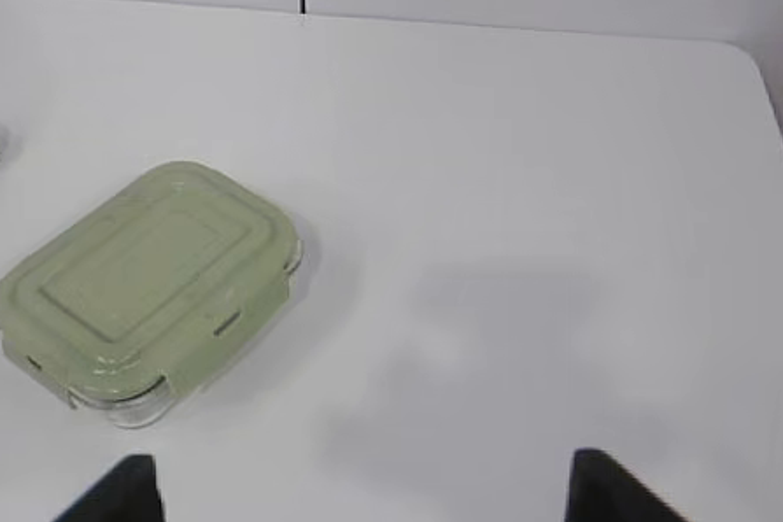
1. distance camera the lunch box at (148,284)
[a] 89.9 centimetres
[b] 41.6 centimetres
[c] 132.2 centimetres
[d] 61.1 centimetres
b
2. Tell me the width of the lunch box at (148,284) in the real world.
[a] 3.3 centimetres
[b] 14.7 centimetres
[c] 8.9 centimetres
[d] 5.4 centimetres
b
